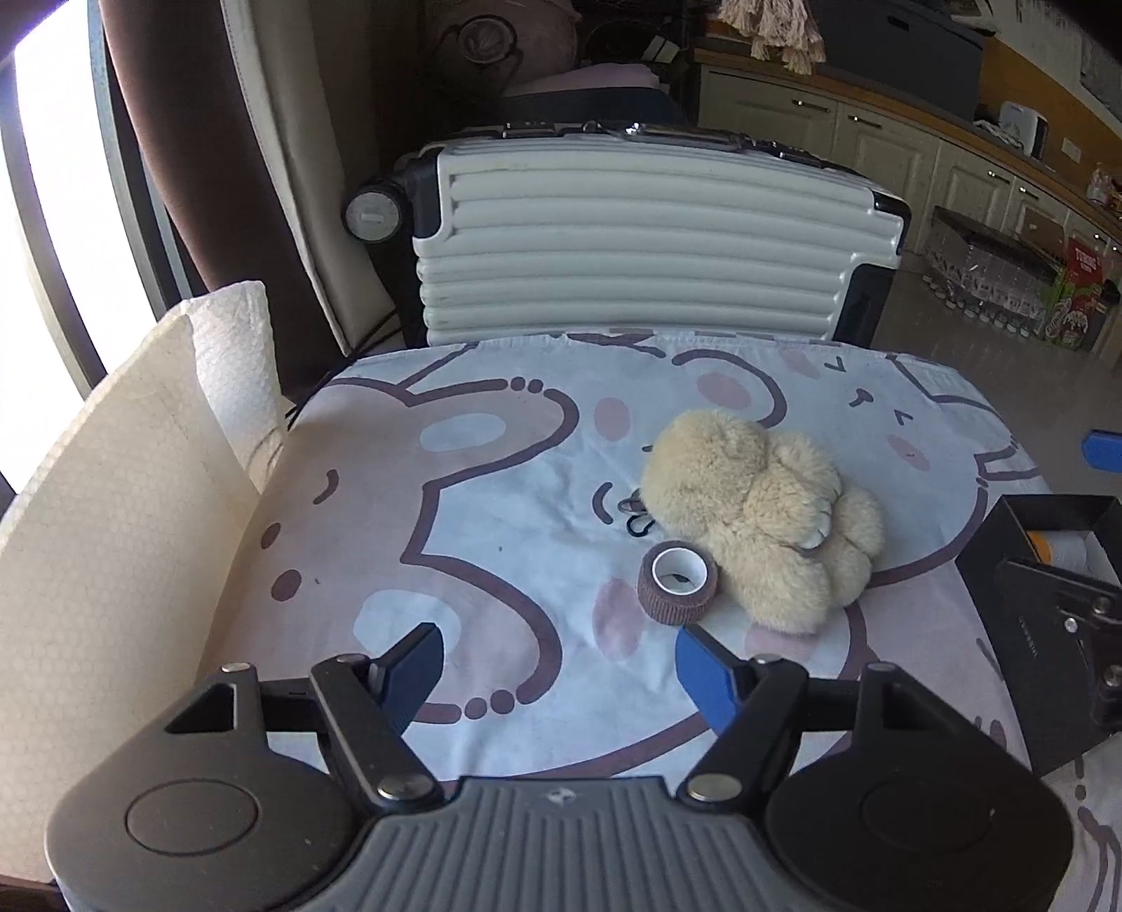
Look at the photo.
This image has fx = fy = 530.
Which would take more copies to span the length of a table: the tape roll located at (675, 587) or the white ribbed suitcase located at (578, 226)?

the tape roll

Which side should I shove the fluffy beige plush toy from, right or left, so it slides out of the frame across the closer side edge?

left

